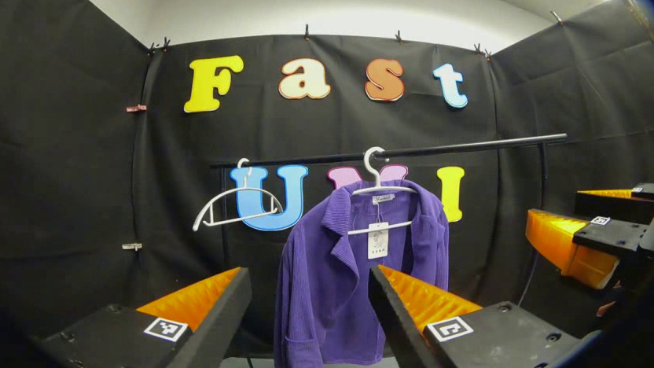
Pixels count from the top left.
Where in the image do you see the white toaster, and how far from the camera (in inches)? not in view
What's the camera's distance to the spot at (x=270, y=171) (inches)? 41.4
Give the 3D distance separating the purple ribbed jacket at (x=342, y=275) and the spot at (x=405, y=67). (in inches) 43.9
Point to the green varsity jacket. can't see any green varsity jacket
